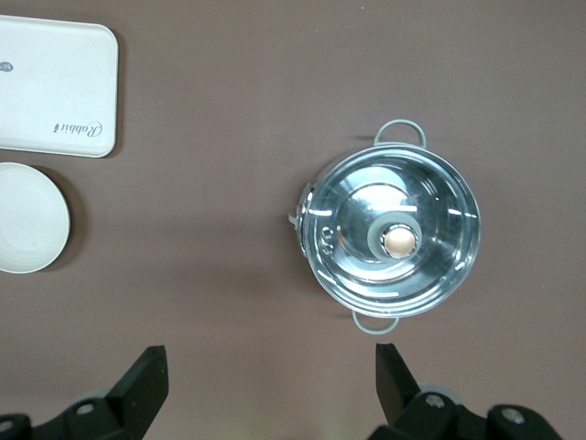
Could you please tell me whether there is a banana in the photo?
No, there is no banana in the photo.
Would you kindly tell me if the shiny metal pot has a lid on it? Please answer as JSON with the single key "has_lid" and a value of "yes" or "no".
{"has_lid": "yes"}
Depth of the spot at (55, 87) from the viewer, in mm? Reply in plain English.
Roughly 611 mm from the viewpoint.
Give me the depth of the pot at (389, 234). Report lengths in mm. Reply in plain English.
443 mm from the camera.
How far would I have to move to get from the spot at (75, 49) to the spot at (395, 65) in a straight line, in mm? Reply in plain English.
About 543 mm, straight-line.
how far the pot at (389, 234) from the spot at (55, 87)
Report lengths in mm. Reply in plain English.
Somewhere around 614 mm.
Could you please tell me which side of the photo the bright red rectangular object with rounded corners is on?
The rectangular object with rounded corners is on the left side, but it is white rather than bright red.
